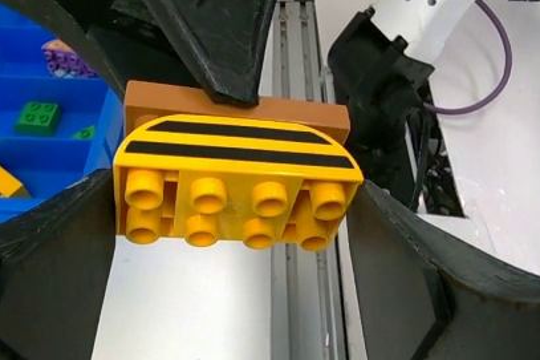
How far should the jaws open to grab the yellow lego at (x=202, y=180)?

33 mm

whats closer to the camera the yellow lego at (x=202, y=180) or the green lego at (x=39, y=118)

The yellow lego

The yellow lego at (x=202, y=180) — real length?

62 mm

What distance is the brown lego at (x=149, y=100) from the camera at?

145 mm

